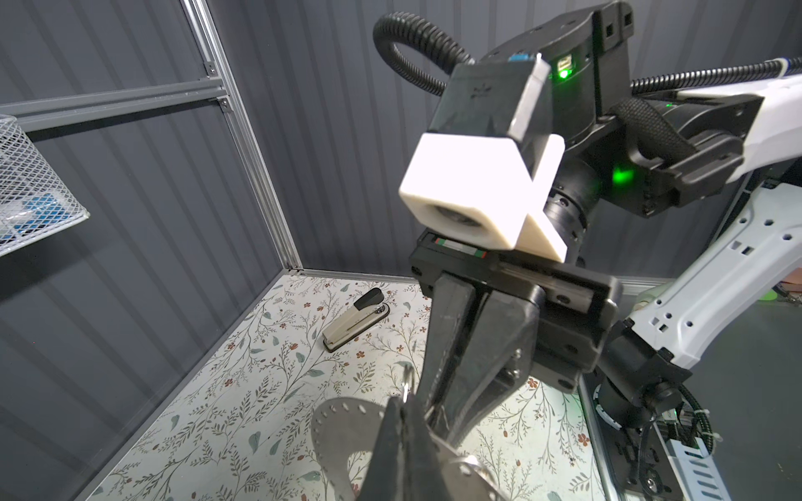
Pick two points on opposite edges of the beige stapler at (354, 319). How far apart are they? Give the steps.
Real size ≈ 15.0 cm
Edges: (323, 342), (385, 298)
Apparent size = sqrt((385 - 323)^2 + (342 - 298)^2) = 76 px
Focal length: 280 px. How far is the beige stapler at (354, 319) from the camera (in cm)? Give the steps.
Depth = focal length * real size / apparent size = 280 * 15.0 / 76 = 55.3 cm
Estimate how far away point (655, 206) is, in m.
0.17
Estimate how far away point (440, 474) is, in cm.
6.4
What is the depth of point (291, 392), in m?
0.51
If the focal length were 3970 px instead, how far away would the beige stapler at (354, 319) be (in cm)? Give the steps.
Depth = focal length * real size / apparent size = 3970 * 15.0 / 76 = 783.6 cm
